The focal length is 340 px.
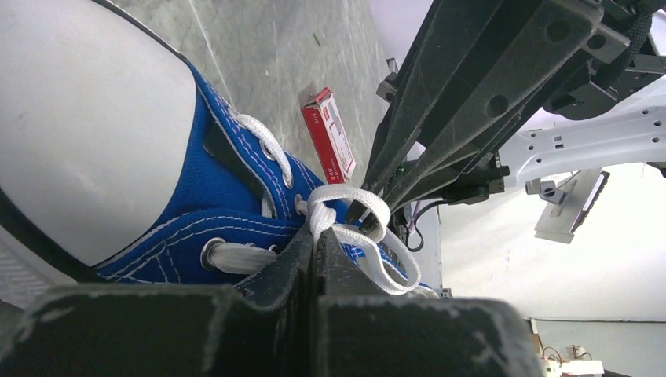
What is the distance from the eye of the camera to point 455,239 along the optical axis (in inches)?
60.54

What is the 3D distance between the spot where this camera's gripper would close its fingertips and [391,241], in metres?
0.05

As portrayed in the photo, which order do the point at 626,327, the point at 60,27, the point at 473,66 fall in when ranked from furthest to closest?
the point at 626,327, the point at 473,66, the point at 60,27

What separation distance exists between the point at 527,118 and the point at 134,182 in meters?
0.18

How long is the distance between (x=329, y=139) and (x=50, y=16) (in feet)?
0.68

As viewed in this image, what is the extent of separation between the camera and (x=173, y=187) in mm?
87

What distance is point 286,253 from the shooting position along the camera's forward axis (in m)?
0.11

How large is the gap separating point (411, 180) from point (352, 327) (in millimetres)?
129

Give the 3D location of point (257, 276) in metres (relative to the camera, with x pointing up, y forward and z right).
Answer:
(-0.023, 0.090, -0.020)

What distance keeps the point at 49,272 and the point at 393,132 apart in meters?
0.13

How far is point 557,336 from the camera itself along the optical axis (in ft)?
7.48

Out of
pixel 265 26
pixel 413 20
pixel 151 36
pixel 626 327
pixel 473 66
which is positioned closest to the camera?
pixel 151 36

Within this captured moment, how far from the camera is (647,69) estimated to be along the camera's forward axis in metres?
0.23

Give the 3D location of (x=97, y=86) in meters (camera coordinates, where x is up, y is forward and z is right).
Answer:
(0.023, 0.073, -0.051)

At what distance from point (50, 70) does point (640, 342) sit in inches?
122.03

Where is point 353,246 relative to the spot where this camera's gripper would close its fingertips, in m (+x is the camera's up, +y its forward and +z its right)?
(-0.008, 0.005, 0.016)

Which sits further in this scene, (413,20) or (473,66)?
(413,20)

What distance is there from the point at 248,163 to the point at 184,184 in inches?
1.15

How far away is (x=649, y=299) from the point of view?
1.92 m

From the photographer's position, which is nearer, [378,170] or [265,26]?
[378,170]

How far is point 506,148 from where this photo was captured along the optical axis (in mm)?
434

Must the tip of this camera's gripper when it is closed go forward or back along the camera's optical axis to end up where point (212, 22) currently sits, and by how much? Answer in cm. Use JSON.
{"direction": "forward", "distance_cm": 2.7}

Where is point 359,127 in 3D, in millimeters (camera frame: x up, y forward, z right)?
(73, 395, 31)

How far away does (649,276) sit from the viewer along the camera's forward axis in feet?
5.63

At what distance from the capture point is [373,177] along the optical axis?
15.5cm

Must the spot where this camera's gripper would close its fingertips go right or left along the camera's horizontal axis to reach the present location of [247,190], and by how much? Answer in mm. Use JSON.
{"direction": "left", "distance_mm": 24}
